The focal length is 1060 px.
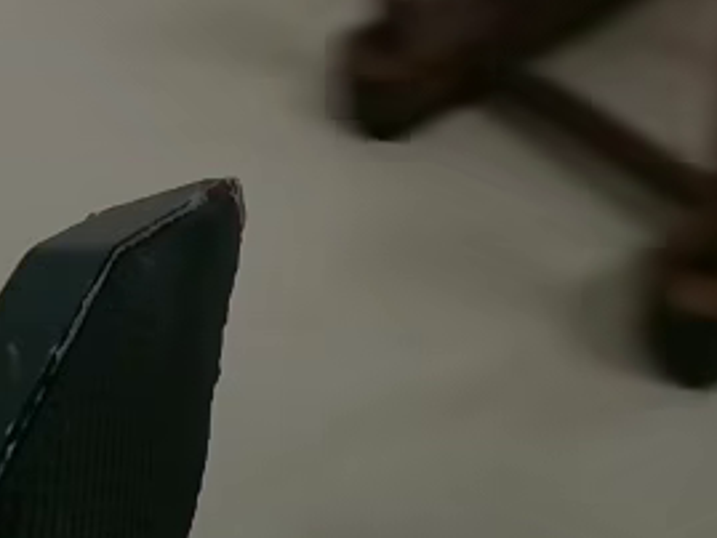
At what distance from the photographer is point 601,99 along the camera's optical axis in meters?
0.246

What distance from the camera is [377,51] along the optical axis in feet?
0.795

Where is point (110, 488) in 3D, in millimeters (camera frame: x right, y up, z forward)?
(-16, -14, 76)

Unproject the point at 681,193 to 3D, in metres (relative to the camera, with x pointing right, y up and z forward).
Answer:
(0.068, 0.016, 0.215)

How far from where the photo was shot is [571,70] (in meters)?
0.255

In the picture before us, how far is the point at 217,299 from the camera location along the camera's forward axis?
9.9cm

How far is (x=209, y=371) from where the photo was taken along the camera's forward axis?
0.096m

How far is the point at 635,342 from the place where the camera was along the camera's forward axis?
0.197 meters

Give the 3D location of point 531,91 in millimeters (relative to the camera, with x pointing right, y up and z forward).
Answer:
(41, 42, 242)

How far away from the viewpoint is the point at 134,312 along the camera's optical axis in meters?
0.081

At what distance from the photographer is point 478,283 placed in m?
0.209

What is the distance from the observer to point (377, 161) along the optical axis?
0.785 ft
